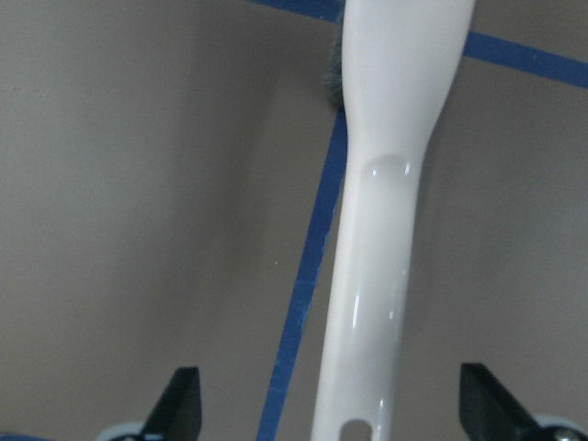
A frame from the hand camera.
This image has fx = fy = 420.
What 3D move, in the hand's own frame, puts the fingertips on the white brush handle? Right: 0.020 meters, then up: 0.114 meters, then back: 0.022 meters
